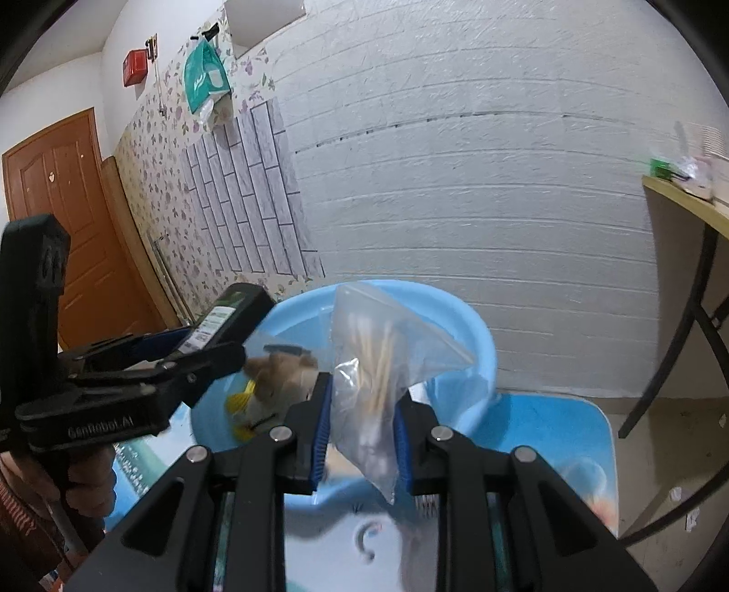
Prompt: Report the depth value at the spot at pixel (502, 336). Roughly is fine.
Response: 699 millimetres

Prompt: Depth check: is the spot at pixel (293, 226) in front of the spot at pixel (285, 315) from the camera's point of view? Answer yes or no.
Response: no

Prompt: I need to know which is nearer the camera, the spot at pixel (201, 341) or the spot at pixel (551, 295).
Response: the spot at pixel (201, 341)

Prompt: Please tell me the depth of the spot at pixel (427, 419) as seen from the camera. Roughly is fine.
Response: 88 millimetres

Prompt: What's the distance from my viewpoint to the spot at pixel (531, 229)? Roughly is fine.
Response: 516 millimetres

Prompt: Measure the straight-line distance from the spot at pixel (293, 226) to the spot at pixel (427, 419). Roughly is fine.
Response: 833 millimetres

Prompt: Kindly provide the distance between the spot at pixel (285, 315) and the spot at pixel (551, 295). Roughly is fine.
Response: 607 millimetres

